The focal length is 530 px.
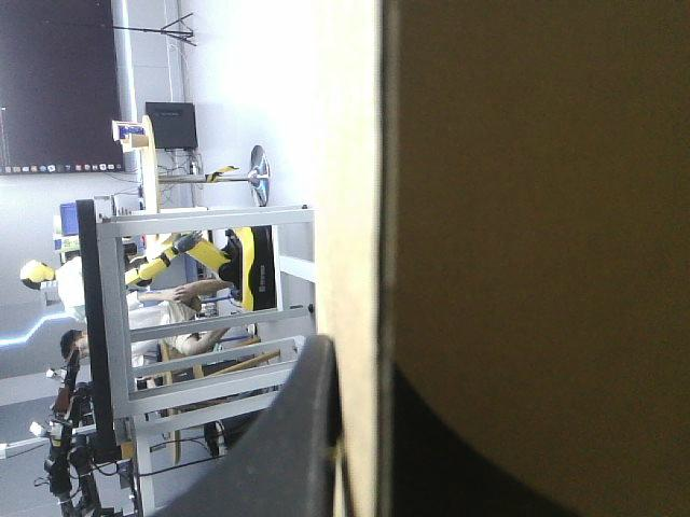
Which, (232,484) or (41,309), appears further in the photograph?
(41,309)

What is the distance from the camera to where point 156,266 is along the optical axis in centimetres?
245.8

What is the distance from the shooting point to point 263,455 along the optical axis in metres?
0.072

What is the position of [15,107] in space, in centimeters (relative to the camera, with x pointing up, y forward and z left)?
(87.5, 376.9, 227.2)

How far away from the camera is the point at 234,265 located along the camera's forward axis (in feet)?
8.183

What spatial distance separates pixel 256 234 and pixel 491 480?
2.252 meters

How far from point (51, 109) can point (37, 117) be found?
0.368 feet

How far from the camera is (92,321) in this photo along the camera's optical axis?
114.3 cm

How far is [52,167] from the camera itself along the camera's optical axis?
12.723ft

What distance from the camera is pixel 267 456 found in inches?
2.83

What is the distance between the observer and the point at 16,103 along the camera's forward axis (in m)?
3.768

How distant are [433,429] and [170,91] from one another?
14.713ft

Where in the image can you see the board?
(539,215)

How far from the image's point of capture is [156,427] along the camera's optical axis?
4.305 feet

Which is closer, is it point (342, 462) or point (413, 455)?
point (413, 455)

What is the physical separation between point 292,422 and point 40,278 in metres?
3.651

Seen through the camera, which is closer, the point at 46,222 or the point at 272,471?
the point at 272,471

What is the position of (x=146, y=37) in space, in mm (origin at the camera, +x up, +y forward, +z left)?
(1495, 4116, 1489)
